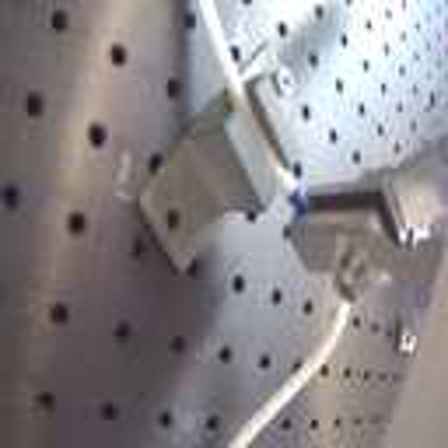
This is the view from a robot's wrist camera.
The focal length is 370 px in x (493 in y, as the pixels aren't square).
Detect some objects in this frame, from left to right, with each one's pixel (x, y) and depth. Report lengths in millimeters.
perforated metal panel: [103, 344]; 126 mm
gray metal bracket: [215, 169]; 139 mm
metal screw: [285, 82]; 169 mm

